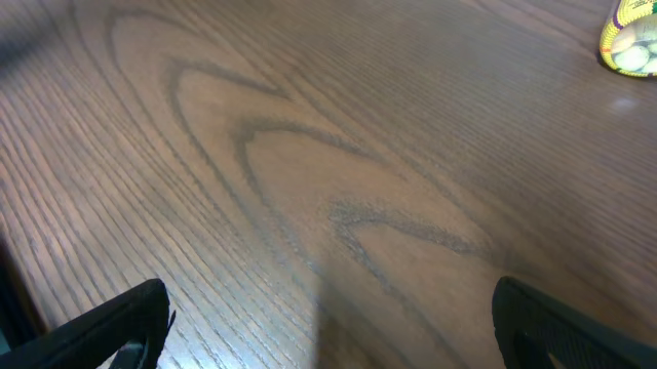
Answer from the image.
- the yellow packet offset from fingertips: 8.0 in right, 2.6 in up and 6.8 in forward
